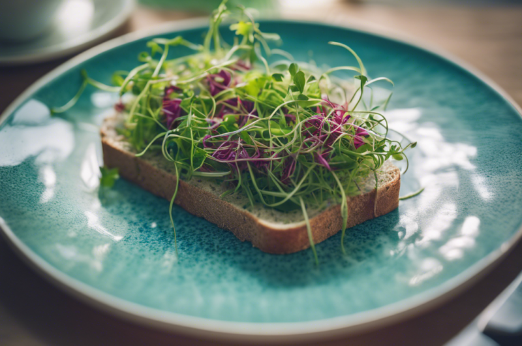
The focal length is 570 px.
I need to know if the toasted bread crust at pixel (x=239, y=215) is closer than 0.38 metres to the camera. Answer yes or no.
Yes
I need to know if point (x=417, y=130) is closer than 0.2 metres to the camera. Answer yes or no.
No
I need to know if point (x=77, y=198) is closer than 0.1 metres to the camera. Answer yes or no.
No
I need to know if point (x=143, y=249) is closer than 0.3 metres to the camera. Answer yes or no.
Yes
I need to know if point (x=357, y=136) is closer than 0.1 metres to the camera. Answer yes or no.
No
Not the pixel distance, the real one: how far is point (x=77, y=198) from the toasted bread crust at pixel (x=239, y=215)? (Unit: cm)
8 centimetres
